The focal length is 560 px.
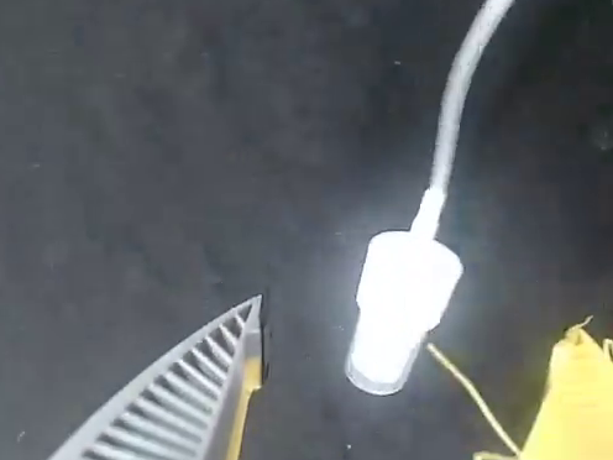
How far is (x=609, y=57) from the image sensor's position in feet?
0.416

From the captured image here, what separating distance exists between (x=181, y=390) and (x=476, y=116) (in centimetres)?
9.6

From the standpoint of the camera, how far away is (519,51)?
133mm

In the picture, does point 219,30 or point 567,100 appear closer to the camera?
point 567,100

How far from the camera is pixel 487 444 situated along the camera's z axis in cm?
17.2

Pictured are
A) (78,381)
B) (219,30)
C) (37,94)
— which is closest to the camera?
(219,30)

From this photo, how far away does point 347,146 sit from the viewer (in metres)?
0.158

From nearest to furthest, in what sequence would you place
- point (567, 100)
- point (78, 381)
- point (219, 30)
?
point (567, 100), point (219, 30), point (78, 381)

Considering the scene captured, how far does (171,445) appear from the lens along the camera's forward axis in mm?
89

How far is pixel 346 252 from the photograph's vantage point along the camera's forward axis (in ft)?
0.555

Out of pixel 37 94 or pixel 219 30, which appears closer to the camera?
pixel 219 30

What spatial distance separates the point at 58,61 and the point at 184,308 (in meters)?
0.092

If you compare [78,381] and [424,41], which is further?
[78,381]

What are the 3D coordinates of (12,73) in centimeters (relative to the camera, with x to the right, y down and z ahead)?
(-10.0, -5.3, 19.5)

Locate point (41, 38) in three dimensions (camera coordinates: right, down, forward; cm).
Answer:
(-8.6, -6.2, 18.6)

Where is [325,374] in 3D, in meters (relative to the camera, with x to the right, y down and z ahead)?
(0.006, 0.048, 0.187)

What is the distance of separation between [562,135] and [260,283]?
0.331 ft

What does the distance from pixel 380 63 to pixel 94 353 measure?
16.1cm

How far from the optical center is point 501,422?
168 millimetres

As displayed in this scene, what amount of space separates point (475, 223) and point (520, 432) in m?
0.067

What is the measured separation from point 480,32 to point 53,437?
24.5 centimetres

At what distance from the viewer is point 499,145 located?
14.2cm

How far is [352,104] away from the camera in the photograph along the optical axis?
0.502 feet
